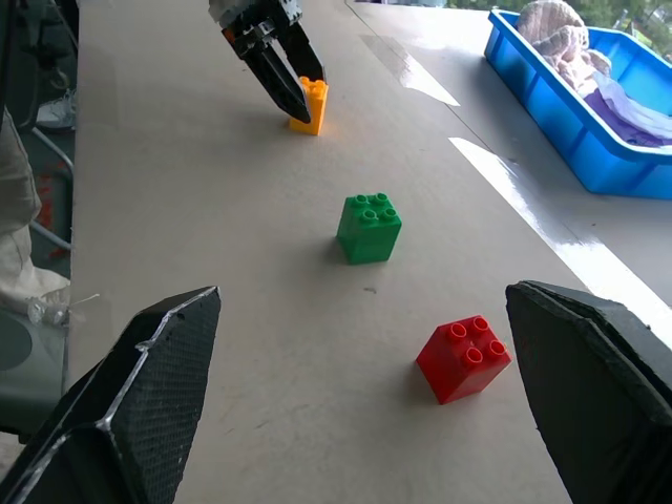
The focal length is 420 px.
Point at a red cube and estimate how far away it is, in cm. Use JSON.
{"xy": [463, 356], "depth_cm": 21.1}
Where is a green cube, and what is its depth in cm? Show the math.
Pixel: (370, 226)
Edge pixels: (366, 196), (372, 261)
Apparent size = √((372 − 366)² + (261 − 196)²) = 65 px
True size ≈ 4.6 cm
Distance from the camera = focal length × true size ÷ apparent size = 420 × 4.6 ÷ 65 = 29.7 cm
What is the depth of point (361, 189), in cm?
35.3
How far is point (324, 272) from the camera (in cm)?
28.0
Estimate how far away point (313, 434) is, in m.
0.20
